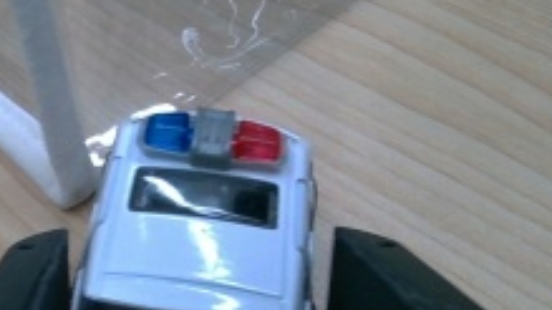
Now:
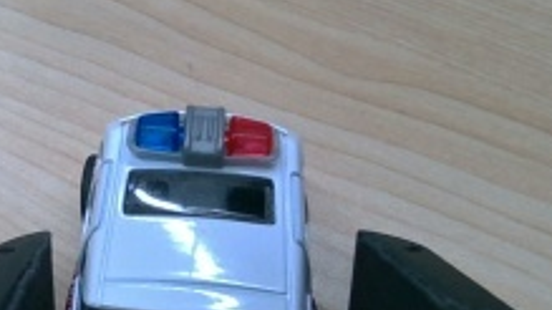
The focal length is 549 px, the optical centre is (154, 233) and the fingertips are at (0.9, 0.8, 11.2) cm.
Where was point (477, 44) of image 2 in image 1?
out of view
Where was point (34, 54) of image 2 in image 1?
[395, 143]
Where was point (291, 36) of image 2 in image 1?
out of view
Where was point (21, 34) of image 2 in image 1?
[376, 115]
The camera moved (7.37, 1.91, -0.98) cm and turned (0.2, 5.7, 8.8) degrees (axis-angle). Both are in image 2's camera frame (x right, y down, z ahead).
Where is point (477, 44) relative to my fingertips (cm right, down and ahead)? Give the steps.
Same point in image 1: out of view, so can't triangulate
Depth by eye ≈ 15.1 cm
Right of the camera ≈ 9.0 cm
Down from the camera ≈ -5.3 cm
From the fingertips = (right, down, depth) - fingertips = (9.0, -5.3, 15.1) - (0.9, 0.8, 11.2) = (8.1, -6.1, 3.9) cm
Between the fingers? no
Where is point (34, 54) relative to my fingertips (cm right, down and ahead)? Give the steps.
Same point in image 1: (395, 143)
Lens distortion: small
With the camera's turn undone = (395, 143) rotated by (-0.2, -5.7, -8.8) degrees = (317, 118)
Parallax in x = 317 - 34 = 283 px
Pixels from centre = 317 - 154 = 163 px
Depth = (focal length × move right - pixels from centre × move ahead) / parallax = (549 × 7.37 - 163 × (-0.98)) / 283 = (4046.13 - (-159.74)) / 283 = 4205.87 / 283 = 14.9 cm
Right of the camera = (x - centre x) × depth / focal length = (34 - 154) × 14.9 / 549 = -3.3 cm
Down from the camera = (y - centre y) × depth / focal length = (54 - 233) × 14.9 / 549 = -4.9 cm
From the fingertips = (right, down, depth) - fingertips = (-3.3, -4.9, 14.9) - (0.9, 0.8, 11.2) = (-4.2, -5.7, 3.7) cm
Between the fingers? no
